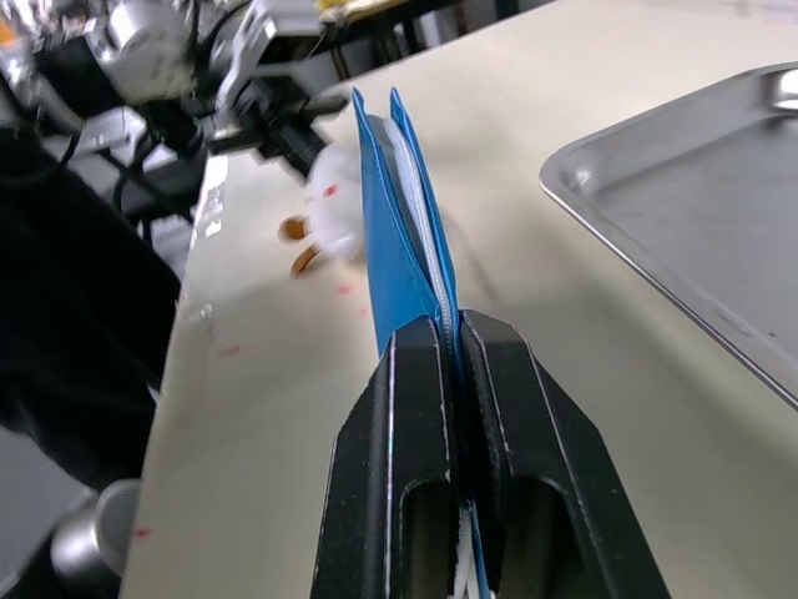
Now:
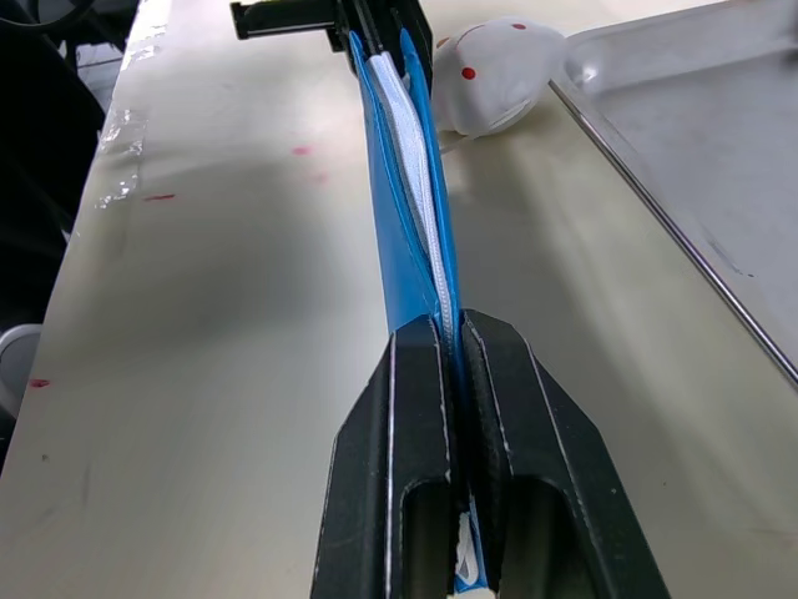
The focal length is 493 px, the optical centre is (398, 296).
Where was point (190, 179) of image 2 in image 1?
[253, 329]
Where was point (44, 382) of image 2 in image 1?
[147, 530]
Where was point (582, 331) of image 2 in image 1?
[616, 414]
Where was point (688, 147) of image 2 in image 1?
[688, 224]
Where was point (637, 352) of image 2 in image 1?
[672, 427]
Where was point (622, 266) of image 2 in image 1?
[644, 346]
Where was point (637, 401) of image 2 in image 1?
[680, 476]
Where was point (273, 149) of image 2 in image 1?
[320, 292]
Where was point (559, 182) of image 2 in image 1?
[573, 278]
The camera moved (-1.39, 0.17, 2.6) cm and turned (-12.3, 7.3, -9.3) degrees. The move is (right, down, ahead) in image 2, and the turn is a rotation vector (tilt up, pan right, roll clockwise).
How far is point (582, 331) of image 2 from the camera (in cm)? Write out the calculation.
Same point in image 1: (616, 414)
Lens distortion: small
Corrected for the turn = (616, 414) rotated by (12.3, -7.3, 9.3) degrees = (527, 330)
Shift in x = 527 - 582 = -55 px
Pixels from centre = 527 - 398 = 129 px
Depth = (focal length × move right - pixels from centre × move ahead) / shift = (493 × (-1.39) - 129 × 2.6) / (-55) = (-685.27 - 335.4) / (-55) = -1020.67 / (-55) = 18.6 cm
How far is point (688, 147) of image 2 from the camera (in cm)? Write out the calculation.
Same point in image 1: (688, 224)
Lens distortion: small
Corrected for the turn = (688, 224) rotated by (12.3, -7.3, 9.3) degrees = (635, 163)
Shift in x = 635 - 688 = -53 px
Pixels from centre = 635 - 398 = 237 px
Depth = (focal length × move right - pixels from centre × move ahead) / shift = (493 × (-1.39) - 237 × 2.6) / (-53) = (-685.27 - 616.2) / (-53) = -1301.47 / (-53) = 24.6 cm
